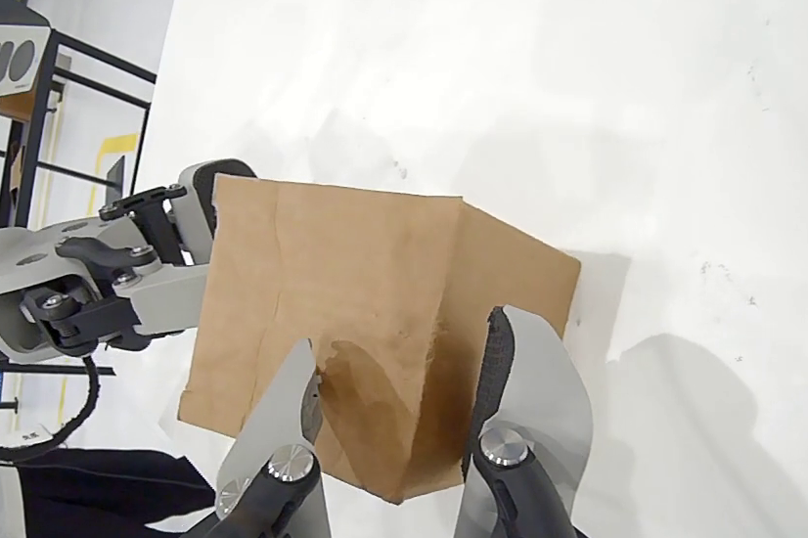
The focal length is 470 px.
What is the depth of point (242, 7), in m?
0.365
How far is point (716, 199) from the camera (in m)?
0.143
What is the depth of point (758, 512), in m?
0.130
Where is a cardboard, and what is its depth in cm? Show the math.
Location: (391, 284)
Opposite edges: (355, 485), (403, 195)
Size in pixels = sqrt((403 - 355)**2 + (485 - 195)**2) = 294 px
Real size ~ 7.4 cm
Depth = focal length * real size / size in pixels = 470 * 7.4 / 294 = 11.8 cm
